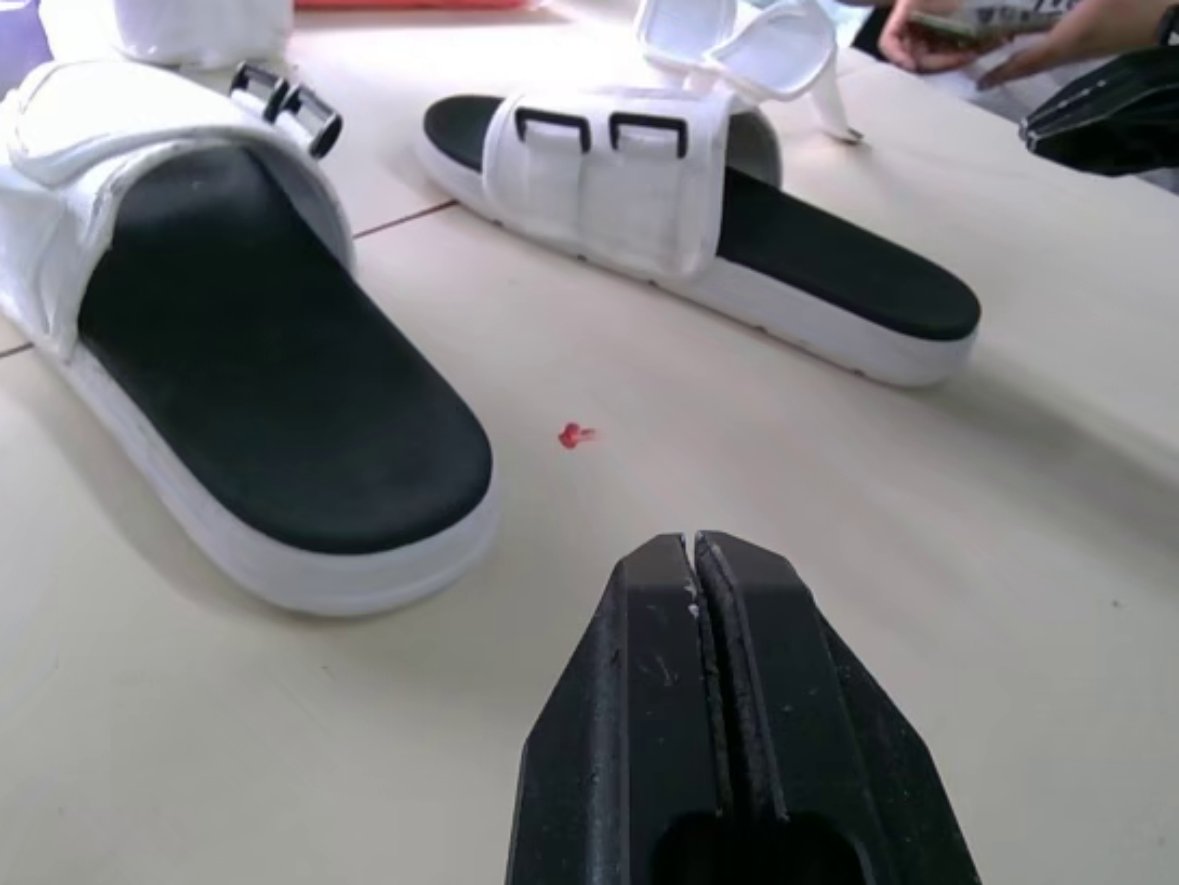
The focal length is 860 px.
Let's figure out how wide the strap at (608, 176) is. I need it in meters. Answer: Approx. 0.059 meters
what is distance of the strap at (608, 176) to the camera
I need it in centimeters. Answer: Approx. 30.1 centimeters
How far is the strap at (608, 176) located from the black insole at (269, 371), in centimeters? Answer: Approx. 14.6 centimeters
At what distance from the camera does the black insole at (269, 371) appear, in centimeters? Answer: Approx. 21.5 centimeters
